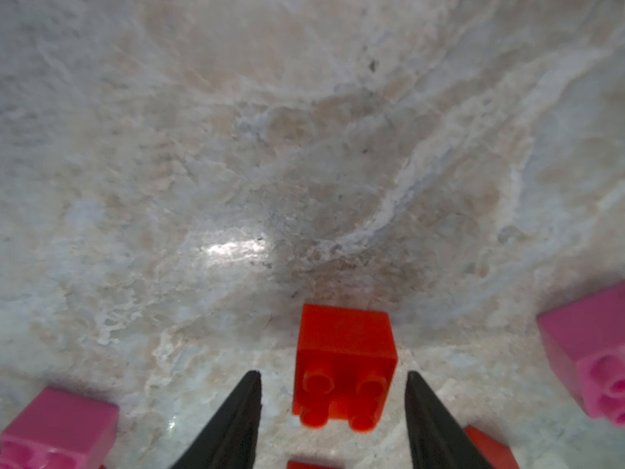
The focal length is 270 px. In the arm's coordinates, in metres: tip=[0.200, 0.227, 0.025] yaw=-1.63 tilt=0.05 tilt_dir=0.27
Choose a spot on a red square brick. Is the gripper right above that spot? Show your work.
Red square brick: pixel (344, 344)
Spot straight below the gripper: (339, 385)
Error right in the picture ≈ 0.002 m
Error up in the picture ≈ 0.021 m
Picture right, in the arm's axes = (cos(yaw), sin(yaw)) = (cos(-1.63), sin(-1.63)) = (-0.059, -0.998)
Picture up, in the arm's axes = (-sin(yaw), cos(yaw)) = (0.998, -0.059)
Move = error right * picture right + error up * picture up = 0.002 * (-0.059, -0.998) + 0.021 * (0.998, -0.059) = (0.021, -0.003) m
Goal = tip + move = (0.200, 0.227) + (0.021, -0.003) = (0.221, 0.224) m
Distance to move = sqrt(0.021^2 + (-0.003)^2) = 0.021 m
Lined up (within 0.02 m)? 0.021 >= 0.02, so no
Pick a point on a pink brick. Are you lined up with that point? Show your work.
Pink brick: pixel (619, 344)
Spot straight below the gripper: (339, 385)
Error right in the picture ≈ 0.085 m
Error up in the picture ≈ 0.024 m
Picture right, in the arm's axes = (cos(yaw), sin(yaw)) = (cos(-1.63), sin(-1.63)) = (-0.059, -0.998)
Picture up, in the arm's axes = (-sin(yaw), cos(yaw)) = (0.998, -0.059)
Move = error right * picture right + error up * picture up = 0.085 * (-0.059, -0.998) + 0.024 * (0.998, -0.059) = (0.019, -0.086) m
Goal = tip + move = (0.200, 0.227) + (0.019, -0.086) = (0.219, 0.141) m
Distance to move = sqrt(0.019^2 + (-0.086)^2) = 0.088 m
Lined up (within 0.02 m)? 0.088 >= 0.02, so no
